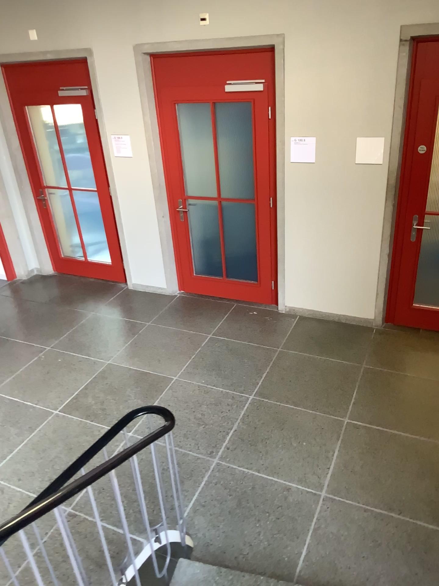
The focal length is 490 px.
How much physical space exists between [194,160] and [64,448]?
2834 mm

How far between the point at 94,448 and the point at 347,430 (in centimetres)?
196

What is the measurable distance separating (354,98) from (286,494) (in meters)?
2.90

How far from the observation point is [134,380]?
4.09 meters

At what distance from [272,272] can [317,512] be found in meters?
2.45

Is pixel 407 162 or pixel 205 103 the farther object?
pixel 205 103

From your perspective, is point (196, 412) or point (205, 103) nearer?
point (196, 412)

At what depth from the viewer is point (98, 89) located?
4645 mm

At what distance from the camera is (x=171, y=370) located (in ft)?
13.6

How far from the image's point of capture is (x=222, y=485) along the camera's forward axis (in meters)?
3.06

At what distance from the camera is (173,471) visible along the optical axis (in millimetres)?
2379

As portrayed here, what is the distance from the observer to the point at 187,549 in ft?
8.62

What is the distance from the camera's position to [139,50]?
4.25 meters

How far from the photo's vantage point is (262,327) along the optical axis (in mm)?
4680

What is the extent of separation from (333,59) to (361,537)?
3.27 metres

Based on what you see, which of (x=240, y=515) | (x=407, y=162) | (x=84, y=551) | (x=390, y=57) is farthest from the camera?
(x=407, y=162)

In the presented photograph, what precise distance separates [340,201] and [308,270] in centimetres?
74

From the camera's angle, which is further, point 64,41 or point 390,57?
point 64,41

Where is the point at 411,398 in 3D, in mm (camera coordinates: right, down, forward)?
(1433, 801, 3639)

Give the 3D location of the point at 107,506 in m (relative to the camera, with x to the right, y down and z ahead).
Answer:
(-0.62, 1.18, 2.66)

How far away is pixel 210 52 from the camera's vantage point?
13.4ft

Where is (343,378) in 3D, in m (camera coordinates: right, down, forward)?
(0.99, 0.70, 3.92)

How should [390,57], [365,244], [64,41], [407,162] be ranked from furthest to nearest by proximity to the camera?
[64,41] → [365,244] → [407,162] → [390,57]
